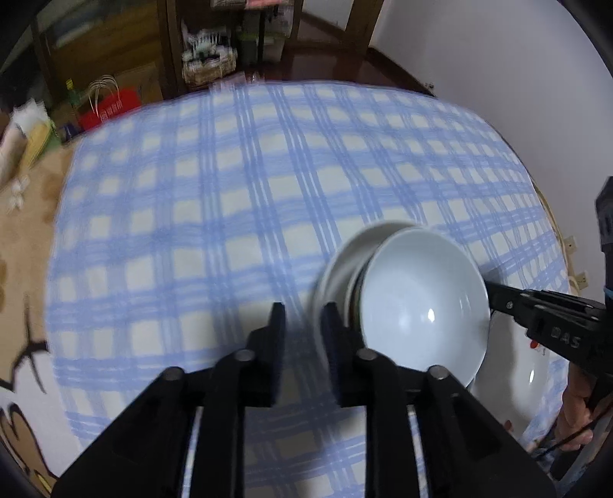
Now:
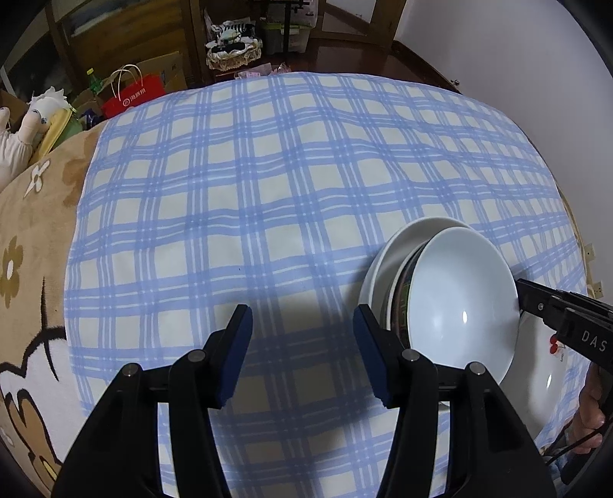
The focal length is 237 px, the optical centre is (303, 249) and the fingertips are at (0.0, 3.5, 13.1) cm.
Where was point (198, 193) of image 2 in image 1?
[165, 208]
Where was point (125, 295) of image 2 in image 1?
[100, 308]
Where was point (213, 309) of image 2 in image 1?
[179, 319]
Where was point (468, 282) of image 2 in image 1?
[434, 281]
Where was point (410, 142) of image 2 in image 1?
[372, 148]
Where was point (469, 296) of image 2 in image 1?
[436, 295]
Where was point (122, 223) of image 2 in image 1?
[96, 239]
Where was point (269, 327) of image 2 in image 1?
[230, 336]
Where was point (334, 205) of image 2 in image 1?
[293, 215]
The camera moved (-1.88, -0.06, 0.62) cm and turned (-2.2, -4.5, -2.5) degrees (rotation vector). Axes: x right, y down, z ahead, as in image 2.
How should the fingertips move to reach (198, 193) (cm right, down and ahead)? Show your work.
Same point in image 1: (165, 208)
Lens distortion: too large to triangulate
Estimated depth ≈ 20.5 cm
Right of the camera ≈ -10.0 cm
Down from the camera ≈ -5.3 cm
From the fingertips = (right, down, depth) − fingertips = (-10.0, -5.3, 20.5) − (0.0, 3.5, 13.1) = (-10.0, -8.8, 7.4) cm
Would the fingertips close on that exact spot? no
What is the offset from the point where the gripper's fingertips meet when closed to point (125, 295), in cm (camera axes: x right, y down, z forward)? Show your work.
Same point in image 1: (100, 308)
Lens distortion: too large to triangulate
Estimated depth ≈ 15.9 cm
Right of the camera ≈ -15.4 cm
Down from the camera ≈ 4.0 cm
From the fingertips = (right, down, depth) − fingertips = (-15.4, 4.0, 15.9) − (0.0, 3.5, 13.1) = (-15.4, 0.5, 2.8) cm
Would the fingertips close on that exact spot? no
